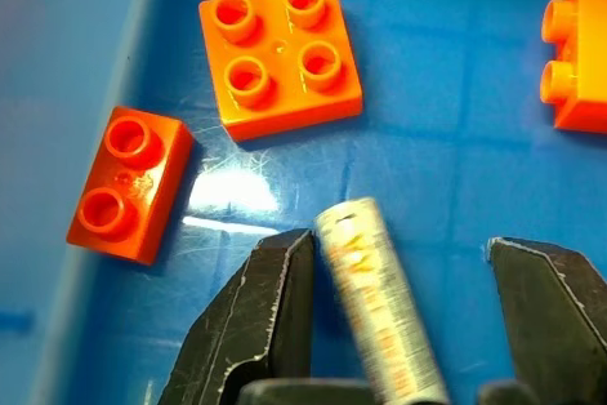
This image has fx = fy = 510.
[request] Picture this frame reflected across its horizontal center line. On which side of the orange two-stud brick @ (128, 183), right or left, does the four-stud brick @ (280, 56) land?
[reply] right
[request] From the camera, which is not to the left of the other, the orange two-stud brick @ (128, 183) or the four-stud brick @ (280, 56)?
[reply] the four-stud brick
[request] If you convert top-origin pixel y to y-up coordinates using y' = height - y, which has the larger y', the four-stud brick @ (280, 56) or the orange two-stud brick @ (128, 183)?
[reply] the four-stud brick
